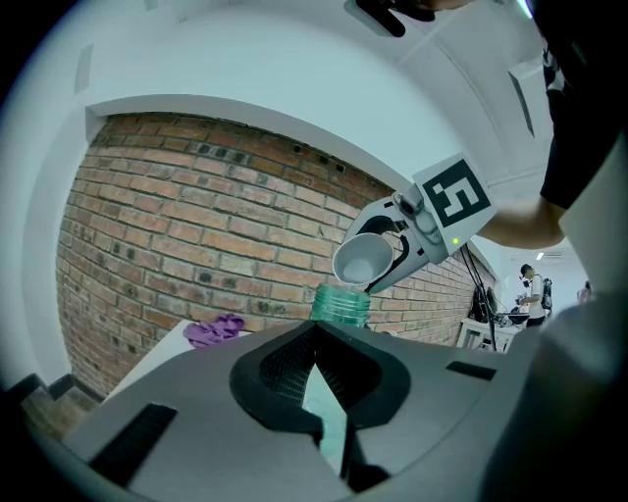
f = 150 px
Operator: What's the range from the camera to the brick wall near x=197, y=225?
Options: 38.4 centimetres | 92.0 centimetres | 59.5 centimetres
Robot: 38.4 centimetres
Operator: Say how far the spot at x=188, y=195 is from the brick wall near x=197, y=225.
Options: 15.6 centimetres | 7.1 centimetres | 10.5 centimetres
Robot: 10.5 centimetres
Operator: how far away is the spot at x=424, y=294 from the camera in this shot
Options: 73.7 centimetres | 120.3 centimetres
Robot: 73.7 centimetres
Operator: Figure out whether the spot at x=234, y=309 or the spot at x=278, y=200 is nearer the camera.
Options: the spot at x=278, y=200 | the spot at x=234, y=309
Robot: the spot at x=234, y=309
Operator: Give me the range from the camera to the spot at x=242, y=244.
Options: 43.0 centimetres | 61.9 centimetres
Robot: 43.0 centimetres
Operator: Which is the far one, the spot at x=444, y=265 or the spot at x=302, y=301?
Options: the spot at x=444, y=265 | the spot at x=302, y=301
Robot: the spot at x=444, y=265
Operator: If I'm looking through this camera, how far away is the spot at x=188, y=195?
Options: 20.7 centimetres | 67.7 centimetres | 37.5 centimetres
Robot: 37.5 centimetres
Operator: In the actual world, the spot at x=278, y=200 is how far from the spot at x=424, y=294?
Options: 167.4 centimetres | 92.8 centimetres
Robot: 92.8 centimetres
